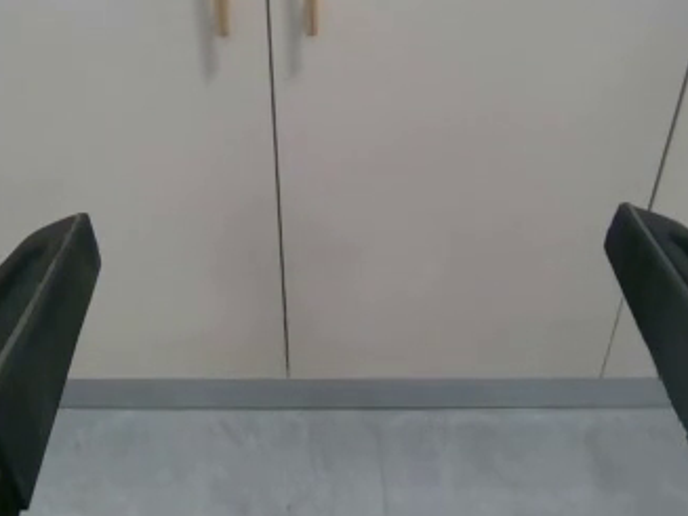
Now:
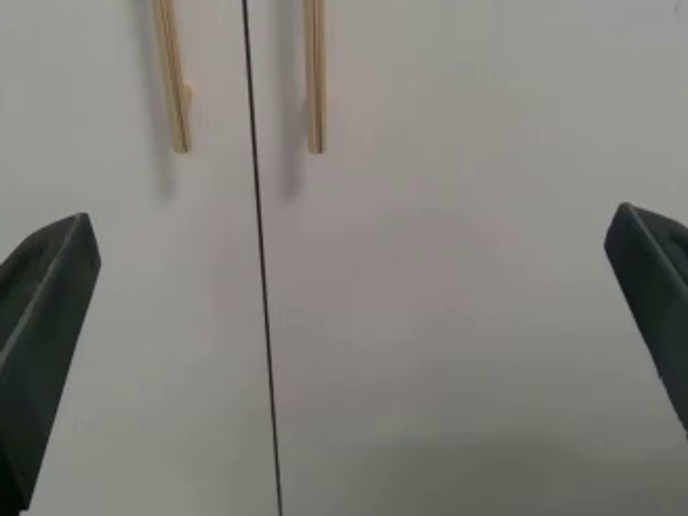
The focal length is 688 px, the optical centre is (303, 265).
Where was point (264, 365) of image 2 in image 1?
[274, 209]
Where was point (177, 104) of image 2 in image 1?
[221, 3]
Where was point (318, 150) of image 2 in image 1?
[312, 34]
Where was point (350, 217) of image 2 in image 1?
[334, 89]
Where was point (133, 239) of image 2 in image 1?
[186, 107]
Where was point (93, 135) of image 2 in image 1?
[162, 29]
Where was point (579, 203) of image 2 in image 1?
[489, 77]
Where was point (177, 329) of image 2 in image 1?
[214, 179]
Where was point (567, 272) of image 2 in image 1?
[485, 131]
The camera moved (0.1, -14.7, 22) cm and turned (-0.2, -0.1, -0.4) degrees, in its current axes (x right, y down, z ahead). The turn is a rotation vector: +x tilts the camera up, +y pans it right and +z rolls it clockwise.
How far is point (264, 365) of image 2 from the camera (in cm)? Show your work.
Match in image 1: (274, 209)
Lens distortion: small
Corrected for the turn = (274, 209) rotated by (0.2, 0.1, 0.4) degrees = (276, 206)
Disparity in y = 206 - 365 = -159 px
Pixels from centre = 206 - 265 = -59 px
Depth = (focal length * move down - pixels from centre * move ahead) / disparity = (688 * (-14.7) - (-59) * 22) / (-159) = (-10113.6 - (-1298)) / (-159) = -8815.6 / (-159) = 55.4 cm
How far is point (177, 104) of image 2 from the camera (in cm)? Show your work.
Match in image 1: (221, 3)
Lens distortion: small
Corrected for the turn = (221, 3) rotated by (0.2, 0.1, 0.4) degrees = (224, 0)
Disparity in y = 0 - 104 = -104 px
Pixels from centre = 0 - 265 = -265 px
Depth = (focal length * move down - pixels from centre * move ahead) / disparity = (688 * (-14.7) - (-265) * 22) / (-104) = (-10113.6 - (-5830)) / (-104) = -4283.6 / (-104) = 41.2 cm
